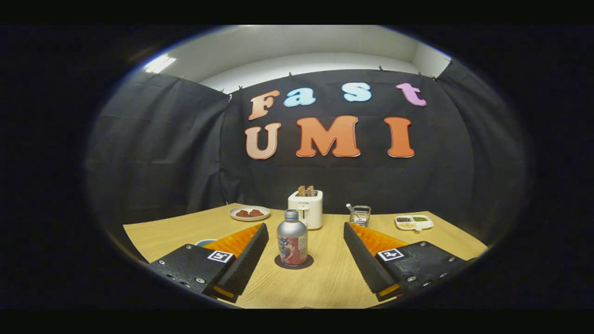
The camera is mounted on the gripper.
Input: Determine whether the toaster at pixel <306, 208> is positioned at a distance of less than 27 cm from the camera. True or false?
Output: False.
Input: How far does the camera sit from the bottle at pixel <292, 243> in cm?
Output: 29 cm.
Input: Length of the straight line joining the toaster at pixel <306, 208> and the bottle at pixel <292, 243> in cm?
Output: 25 cm.
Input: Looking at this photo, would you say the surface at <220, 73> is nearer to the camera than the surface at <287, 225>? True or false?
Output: False.
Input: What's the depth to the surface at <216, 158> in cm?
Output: 106 cm.
